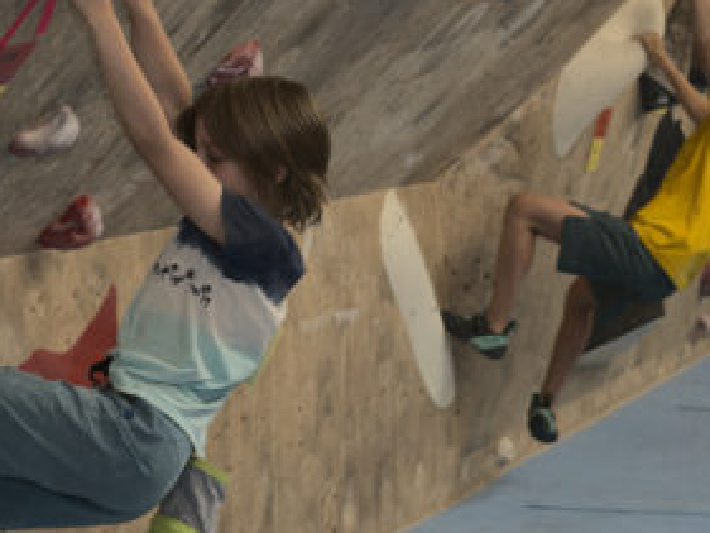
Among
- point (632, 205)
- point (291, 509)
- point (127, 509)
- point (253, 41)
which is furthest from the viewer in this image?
point (632, 205)

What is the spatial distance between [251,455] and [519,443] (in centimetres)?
159

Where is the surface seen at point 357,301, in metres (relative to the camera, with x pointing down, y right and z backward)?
(0.08, 0.01, -3.80)

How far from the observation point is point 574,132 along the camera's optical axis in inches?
180

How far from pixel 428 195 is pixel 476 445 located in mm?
746

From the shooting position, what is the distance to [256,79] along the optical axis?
229 cm

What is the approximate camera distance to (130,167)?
2.70m

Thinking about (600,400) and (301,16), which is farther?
(600,400)

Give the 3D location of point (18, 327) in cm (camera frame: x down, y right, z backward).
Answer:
(9, -53, -267)

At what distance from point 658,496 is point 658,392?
146 centimetres

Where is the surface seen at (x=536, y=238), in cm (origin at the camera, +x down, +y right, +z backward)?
(-7, 48, -456)

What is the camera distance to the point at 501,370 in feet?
15.0

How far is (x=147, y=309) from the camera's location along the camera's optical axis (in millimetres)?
2262

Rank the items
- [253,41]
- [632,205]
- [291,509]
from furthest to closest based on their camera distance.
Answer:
[632,205] → [291,509] → [253,41]

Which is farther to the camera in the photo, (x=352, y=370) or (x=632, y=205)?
(x=632, y=205)

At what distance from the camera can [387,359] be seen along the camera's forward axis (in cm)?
396

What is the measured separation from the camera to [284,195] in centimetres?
228

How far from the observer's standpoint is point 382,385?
3936 millimetres

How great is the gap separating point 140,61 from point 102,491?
21.7 inches

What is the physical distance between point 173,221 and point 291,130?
86 centimetres

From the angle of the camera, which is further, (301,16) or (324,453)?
(324,453)

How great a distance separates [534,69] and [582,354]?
1.17 m

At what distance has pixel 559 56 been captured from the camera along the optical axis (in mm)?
4246
